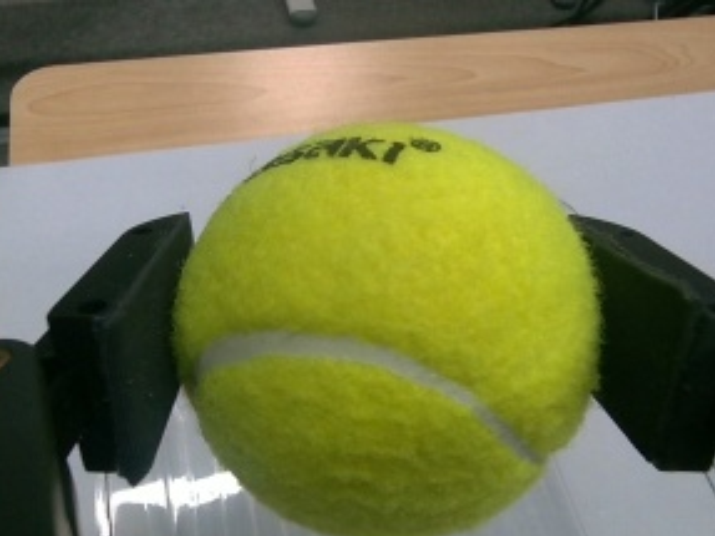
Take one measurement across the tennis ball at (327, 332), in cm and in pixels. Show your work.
Physical span ≈ 6.6 cm
Endpoints: (178, 332), (596, 332)
Span in pixels = 596 − 178 = 418 px
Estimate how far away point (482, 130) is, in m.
0.309
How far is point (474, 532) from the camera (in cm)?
20.1
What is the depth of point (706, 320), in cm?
7.5
